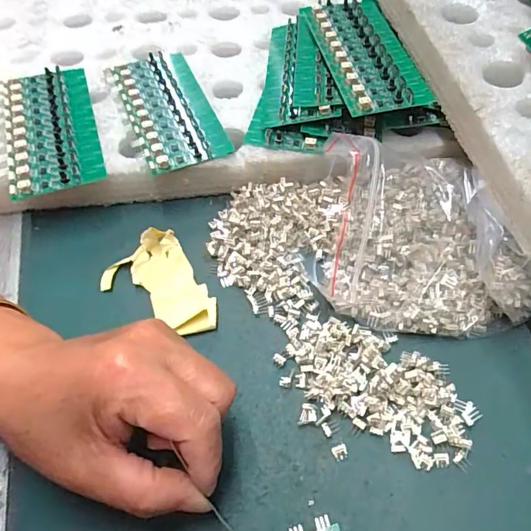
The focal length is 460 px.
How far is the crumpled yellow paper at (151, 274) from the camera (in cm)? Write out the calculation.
Edge pixels: (106, 267), (216, 328)
True size ≈ 8.2 cm
Apparent size = √((216 - 106)² + (328 - 267)²) = 126 px
Depth = focal length × true size / apparent size = 460 × 8.2 / 126 = 29.9 cm
